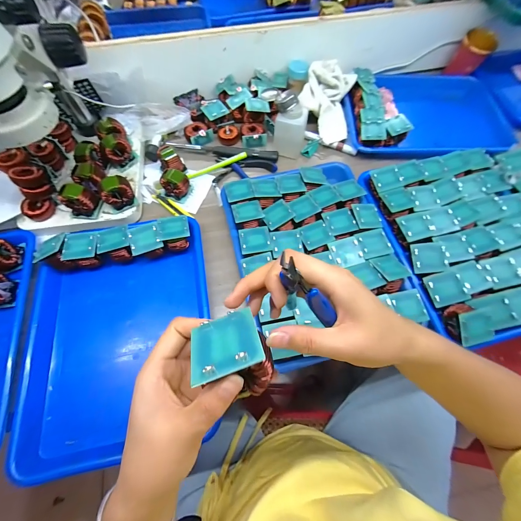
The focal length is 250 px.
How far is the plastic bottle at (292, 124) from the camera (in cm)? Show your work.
Edges: (290, 90), (287, 157)
True span ≈ 13.1 cm
Apparent span = √((290 - 287)² + (157 - 90)²) = 67 px
Distance = focal length × true span / apparent span = 250 × 13.1 / 67 = 48.9 cm
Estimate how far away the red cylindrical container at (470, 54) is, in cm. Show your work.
Edges: (487, 28), (457, 75)
True span ≈ 13.1 cm
Apparent span = √((487 - 457)² + (75 - 28)²) = 56 px
Distance = focal length × true span / apparent span = 250 × 13.1 / 56 = 58.5 cm
